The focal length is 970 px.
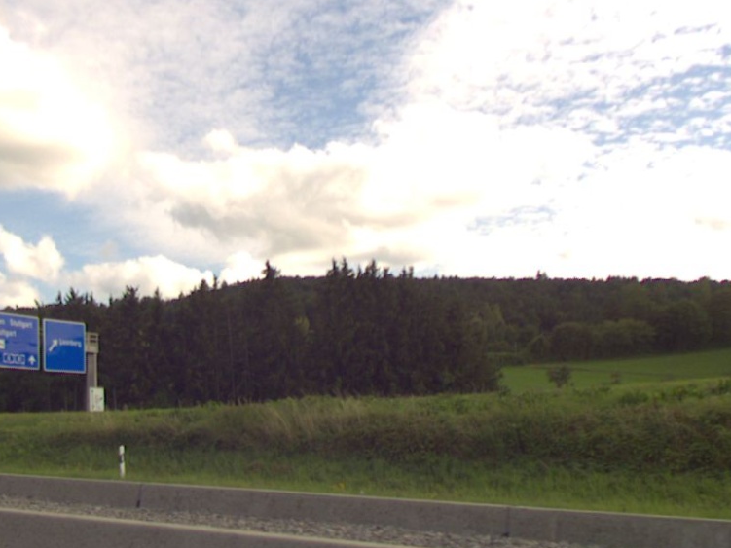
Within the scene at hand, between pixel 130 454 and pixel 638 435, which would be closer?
pixel 638 435

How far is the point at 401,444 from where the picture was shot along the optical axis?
26.6 metres

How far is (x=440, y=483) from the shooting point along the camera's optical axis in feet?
80.7

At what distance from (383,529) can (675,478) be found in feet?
56.5

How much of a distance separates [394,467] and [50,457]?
13711 mm

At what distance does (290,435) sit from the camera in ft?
94.5

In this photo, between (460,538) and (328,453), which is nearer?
(460,538)

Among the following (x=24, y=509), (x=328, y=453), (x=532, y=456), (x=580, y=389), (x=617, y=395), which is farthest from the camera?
(x=580, y=389)

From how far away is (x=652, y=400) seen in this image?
26.6 metres

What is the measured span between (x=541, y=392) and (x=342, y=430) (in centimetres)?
733

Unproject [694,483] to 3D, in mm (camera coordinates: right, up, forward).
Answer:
(6985, -4425, 21960)

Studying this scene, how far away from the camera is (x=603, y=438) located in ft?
79.5

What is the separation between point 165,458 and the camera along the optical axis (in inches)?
1189

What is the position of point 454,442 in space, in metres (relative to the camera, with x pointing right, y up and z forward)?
(2.27, -4.33, 26.00)

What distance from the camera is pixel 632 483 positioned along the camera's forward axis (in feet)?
74.2

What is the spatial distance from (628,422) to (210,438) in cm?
1258

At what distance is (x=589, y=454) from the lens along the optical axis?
24.1 meters

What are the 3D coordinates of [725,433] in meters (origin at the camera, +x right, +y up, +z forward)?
(7.87, -3.52, 22.90)

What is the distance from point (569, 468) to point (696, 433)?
286 centimetres

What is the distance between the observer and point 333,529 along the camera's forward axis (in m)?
6.87

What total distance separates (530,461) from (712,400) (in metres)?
5.14

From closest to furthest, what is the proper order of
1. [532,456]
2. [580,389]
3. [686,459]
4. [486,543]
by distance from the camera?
[486,543] → [686,459] → [532,456] → [580,389]

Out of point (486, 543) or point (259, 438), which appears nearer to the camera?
point (486, 543)
